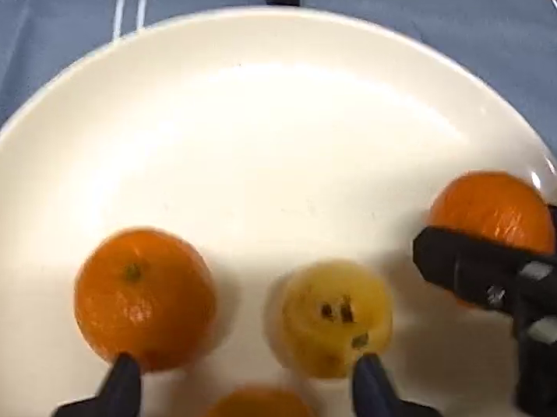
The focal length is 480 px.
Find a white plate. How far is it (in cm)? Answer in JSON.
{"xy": [245, 120], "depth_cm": 20.0}
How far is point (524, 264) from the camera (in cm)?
10.3
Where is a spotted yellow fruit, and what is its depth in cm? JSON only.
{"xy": [336, 318], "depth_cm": 13.6}
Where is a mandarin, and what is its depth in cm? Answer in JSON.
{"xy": [146, 296], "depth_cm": 13.3}
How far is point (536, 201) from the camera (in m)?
0.13
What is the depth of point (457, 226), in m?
0.13
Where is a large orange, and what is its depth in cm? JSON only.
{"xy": [492, 217], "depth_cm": 12.6}
